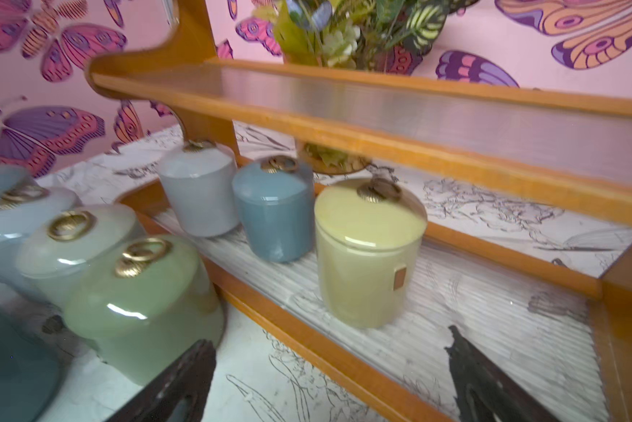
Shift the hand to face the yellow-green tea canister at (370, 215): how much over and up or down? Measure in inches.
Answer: Shift 1.0 inches to the right and 0.6 inches up.
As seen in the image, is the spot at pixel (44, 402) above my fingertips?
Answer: No.
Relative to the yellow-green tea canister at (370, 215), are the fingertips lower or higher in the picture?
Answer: The fingertips are lower in the picture.
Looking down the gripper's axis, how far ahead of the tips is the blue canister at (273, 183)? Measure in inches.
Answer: 5.4 inches more.
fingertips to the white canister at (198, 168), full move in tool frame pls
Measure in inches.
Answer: You'd move 5.0 inches to the left, 0.7 inches up and 6.5 inches forward.
